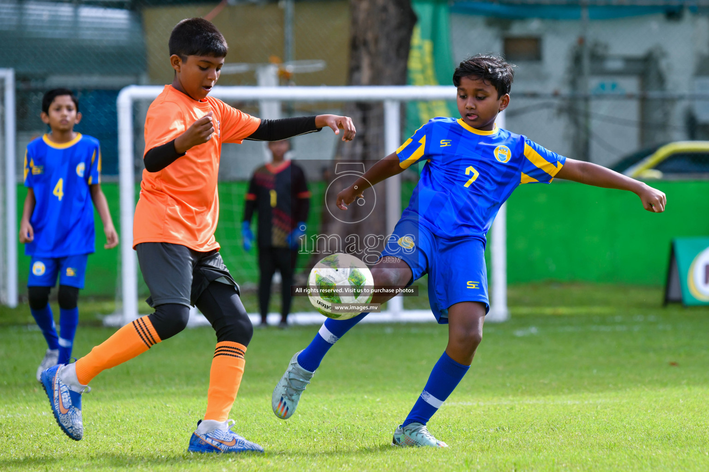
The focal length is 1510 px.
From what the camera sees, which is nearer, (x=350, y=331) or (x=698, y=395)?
(x=698, y=395)

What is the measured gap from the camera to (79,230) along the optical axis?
33.7 feet

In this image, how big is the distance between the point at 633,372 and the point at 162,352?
4.05m

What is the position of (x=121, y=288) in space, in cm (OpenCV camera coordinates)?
(-265, 60, 1714)

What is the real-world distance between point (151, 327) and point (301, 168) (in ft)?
33.8

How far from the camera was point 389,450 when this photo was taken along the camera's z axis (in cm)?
625

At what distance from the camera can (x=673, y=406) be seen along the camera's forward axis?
25.9ft

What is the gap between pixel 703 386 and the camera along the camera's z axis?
916cm

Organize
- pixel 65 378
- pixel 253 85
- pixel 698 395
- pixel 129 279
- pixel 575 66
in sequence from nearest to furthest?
pixel 65 378, pixel 698 395, pixel 129 279, pixel 253 85, pixel 575 66

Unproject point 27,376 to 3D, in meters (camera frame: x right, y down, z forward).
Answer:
(-2.24, 0.96, 10.30)

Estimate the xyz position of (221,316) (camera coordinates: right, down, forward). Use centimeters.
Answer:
(-56, 34, 637)

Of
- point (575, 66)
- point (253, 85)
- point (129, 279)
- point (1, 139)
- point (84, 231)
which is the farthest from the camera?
point (575, 66)

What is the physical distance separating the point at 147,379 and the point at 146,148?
431 centimetres

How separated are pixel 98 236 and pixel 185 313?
1427 centimetres

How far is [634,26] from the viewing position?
32875 millimetres

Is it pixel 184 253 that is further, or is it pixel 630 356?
pixel 630 356

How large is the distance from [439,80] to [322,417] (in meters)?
14.5

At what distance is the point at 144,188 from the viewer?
6312 mm

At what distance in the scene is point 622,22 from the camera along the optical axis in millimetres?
32906

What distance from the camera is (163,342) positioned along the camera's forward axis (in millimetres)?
13531

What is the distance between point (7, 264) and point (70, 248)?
8.33m

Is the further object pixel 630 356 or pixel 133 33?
pixel 133 33

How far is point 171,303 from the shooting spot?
235 inches
